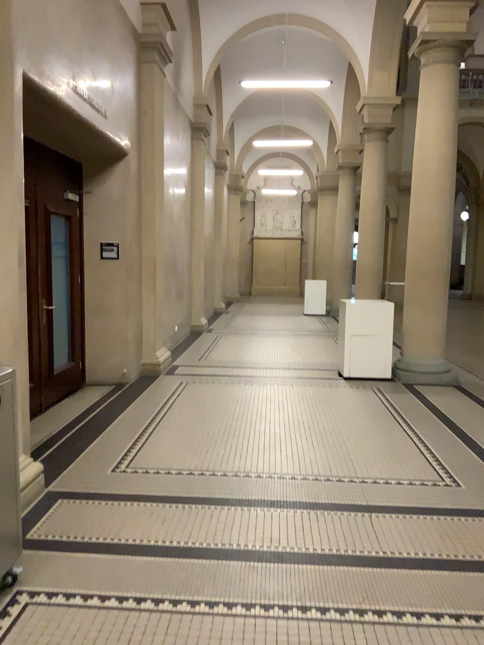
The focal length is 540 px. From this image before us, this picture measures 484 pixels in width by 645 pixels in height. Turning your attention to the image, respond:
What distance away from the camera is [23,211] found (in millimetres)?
3254

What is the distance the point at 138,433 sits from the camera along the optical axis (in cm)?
461

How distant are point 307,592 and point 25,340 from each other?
7.29ft

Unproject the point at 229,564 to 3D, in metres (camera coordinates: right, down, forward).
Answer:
(-0.07, 1.18, 2.61)

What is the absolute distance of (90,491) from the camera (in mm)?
3422

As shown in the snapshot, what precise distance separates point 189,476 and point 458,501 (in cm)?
179

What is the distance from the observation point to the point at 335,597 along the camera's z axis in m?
2.39

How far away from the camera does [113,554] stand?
2676 mm

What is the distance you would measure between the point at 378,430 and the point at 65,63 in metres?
4.03

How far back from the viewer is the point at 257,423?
4.93m

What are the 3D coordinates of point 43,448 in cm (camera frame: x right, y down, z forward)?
(-157, 100, 421)

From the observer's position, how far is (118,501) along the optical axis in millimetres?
3291

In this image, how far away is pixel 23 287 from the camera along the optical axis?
3.31 m

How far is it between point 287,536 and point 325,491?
0.62 meters

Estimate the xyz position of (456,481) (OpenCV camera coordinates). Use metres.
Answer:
(1.48, 1.11, 3.71)

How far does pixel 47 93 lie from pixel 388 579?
12.9 feet

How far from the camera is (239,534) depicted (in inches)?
116
